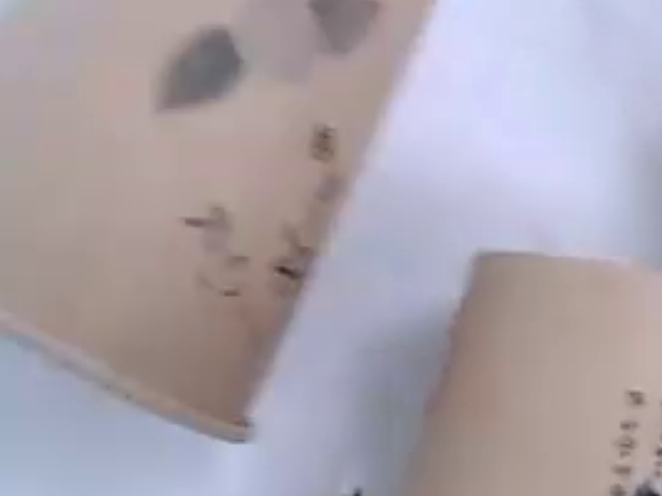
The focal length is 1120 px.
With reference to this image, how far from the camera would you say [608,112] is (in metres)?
0.21

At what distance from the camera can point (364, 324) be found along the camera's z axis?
225 millimetres

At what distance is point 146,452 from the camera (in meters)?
0.23

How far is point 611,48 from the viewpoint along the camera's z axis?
0.699 ft

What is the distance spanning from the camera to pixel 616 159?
21.4 cm

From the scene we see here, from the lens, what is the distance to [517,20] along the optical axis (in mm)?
216

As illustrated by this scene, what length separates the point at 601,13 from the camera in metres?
0.21

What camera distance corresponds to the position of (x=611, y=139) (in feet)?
0.70

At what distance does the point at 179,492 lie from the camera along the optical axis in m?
0.23
